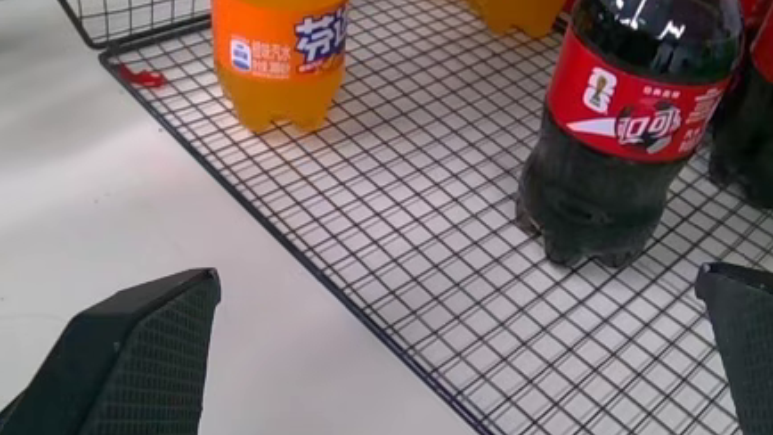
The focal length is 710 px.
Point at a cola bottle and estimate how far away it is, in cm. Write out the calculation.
Pixel: (626, 68)
Opposite edges: (569, 25), (720, 96)
Apparent size = √((720 - 569)² + (96 - 25)²) = 167 px
True size ≈ 5.8 cm
Depth = focal length · true size / apparent size = 710 · 5.8 / 167 = 24.7 cm
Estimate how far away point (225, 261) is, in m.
0.284
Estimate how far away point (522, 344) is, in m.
0.275
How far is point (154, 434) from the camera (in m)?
0.076
